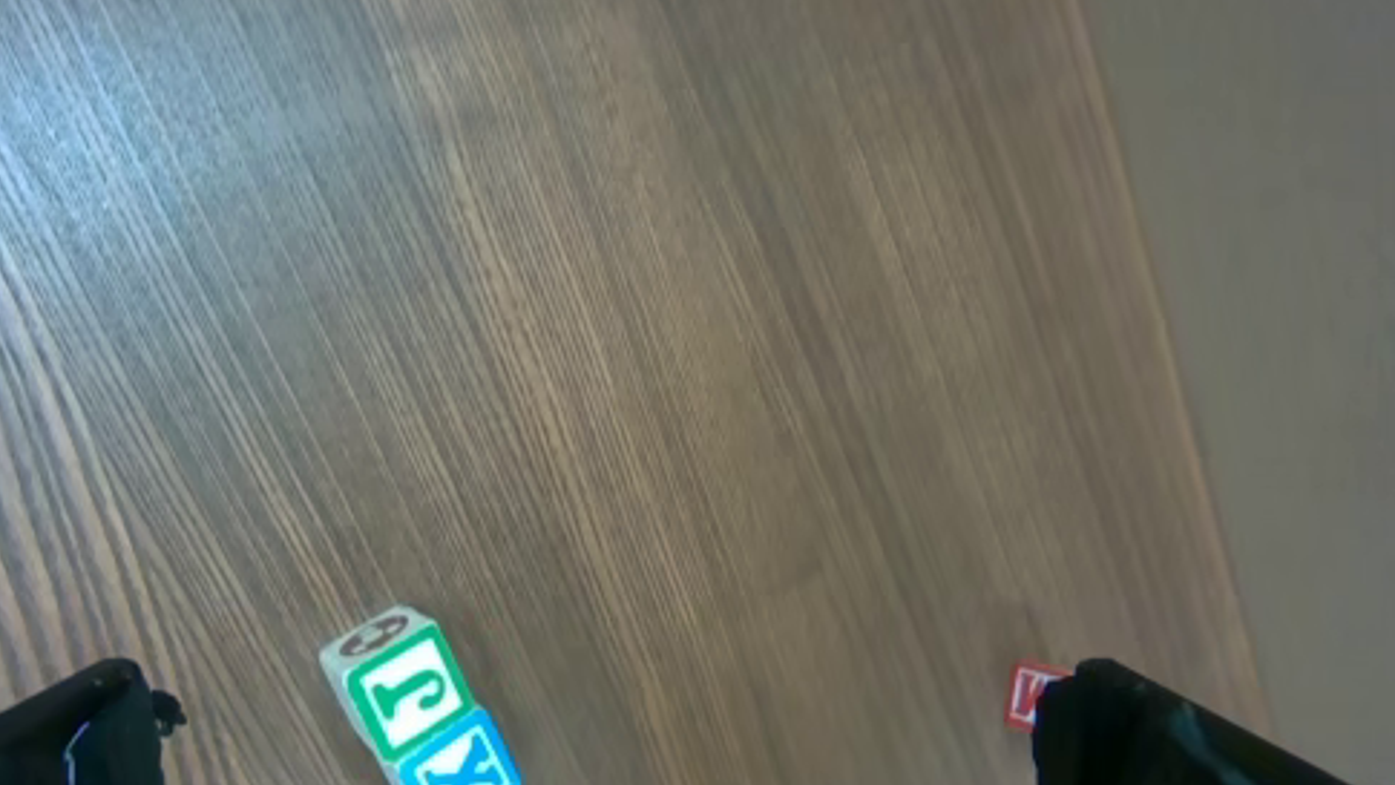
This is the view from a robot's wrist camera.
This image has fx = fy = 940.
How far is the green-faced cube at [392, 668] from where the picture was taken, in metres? Its depth is about 0.258 metres.
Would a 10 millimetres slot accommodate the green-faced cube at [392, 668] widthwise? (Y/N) N
